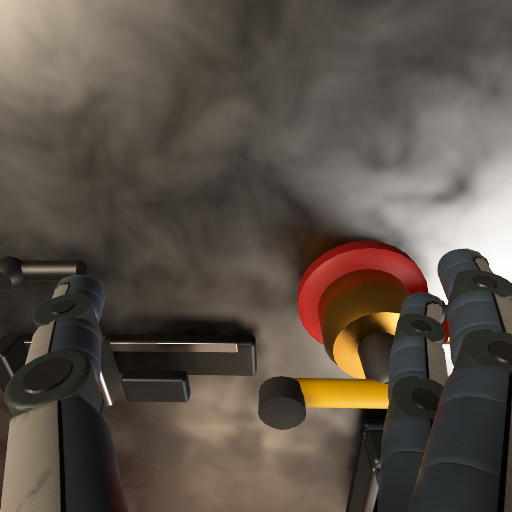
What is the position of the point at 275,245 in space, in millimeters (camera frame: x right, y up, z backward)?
(15, 8, -257)

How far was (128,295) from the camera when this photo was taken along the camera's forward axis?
0.285 m

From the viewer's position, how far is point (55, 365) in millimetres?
77

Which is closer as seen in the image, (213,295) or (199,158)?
(199,158)

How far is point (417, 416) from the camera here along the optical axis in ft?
0.248

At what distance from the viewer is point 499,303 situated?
80mm

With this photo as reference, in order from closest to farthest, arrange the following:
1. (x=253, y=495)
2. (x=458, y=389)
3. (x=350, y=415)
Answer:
1. (x=458, y=389)
2. (x=350, y=415)
3. (x=253, y=495)

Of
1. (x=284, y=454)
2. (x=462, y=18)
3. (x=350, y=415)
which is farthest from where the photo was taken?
(x=284, y=454)

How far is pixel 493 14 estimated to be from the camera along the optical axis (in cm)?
18.5

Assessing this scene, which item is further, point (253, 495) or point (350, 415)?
point (253, 495)

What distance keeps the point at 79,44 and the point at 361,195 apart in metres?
0.200

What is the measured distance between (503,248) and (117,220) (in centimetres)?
28.8

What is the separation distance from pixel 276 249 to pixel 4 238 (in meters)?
0.213

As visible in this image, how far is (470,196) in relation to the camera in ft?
0.764

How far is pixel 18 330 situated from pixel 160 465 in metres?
0.228

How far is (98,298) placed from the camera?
0.112 m

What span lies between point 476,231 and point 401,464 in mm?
228

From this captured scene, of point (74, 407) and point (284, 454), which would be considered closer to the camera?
point (74, 407)

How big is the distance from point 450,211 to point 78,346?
0.801ft

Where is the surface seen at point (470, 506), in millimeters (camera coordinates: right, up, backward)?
(27, -32, -43)

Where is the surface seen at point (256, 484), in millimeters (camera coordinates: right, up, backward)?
(1, -279, -412)

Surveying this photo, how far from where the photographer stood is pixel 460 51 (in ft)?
0.635

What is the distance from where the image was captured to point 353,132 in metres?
0.217
